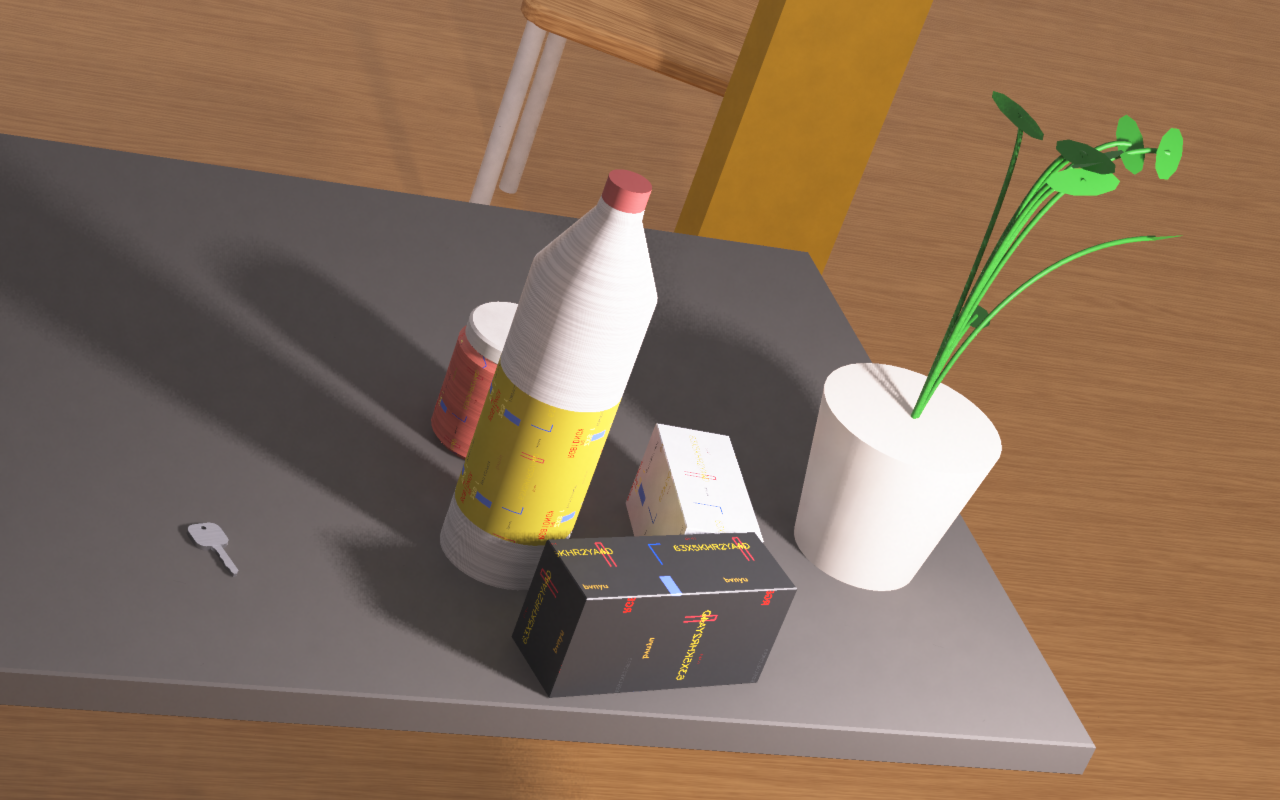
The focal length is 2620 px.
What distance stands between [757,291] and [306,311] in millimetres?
458

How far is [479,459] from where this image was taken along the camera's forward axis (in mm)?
1815

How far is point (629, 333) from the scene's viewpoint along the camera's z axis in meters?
1.750

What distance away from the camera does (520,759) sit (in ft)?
9.356

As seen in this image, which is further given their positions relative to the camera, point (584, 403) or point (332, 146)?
point (332, 146)

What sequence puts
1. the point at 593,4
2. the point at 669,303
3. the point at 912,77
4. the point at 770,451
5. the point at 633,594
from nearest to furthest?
the point at 633,594
the point at 770,451
the point at 669,303
the point at 593,4
the point at 912,77

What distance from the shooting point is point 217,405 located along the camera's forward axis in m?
1.926

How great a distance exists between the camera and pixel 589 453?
5.917ft

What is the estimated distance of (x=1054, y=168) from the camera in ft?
5.997

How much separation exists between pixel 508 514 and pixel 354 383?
250mm

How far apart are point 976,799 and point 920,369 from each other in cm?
99.1

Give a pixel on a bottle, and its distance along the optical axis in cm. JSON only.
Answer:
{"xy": [554, 390], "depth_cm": 176.2}

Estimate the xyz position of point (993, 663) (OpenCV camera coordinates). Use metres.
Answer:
(0.264, 0.197, 1.963)

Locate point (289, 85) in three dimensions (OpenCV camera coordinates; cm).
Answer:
(-53.8, -48.3, 403.0)

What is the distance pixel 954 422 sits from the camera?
198.4 centimetres

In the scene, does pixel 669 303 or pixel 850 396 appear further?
pixel 669 303

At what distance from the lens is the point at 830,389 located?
1967 millimetres

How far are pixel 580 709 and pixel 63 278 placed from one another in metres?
0.557
